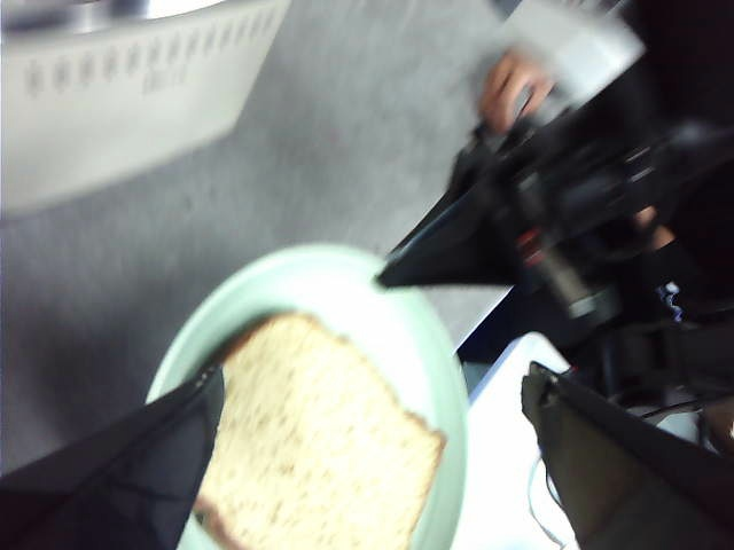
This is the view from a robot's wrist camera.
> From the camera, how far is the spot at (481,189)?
9.5in
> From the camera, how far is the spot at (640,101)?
8.9in
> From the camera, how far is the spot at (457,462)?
11.1in
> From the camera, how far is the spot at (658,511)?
3.3in
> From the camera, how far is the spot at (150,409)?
4.1in
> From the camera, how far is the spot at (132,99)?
12.7in
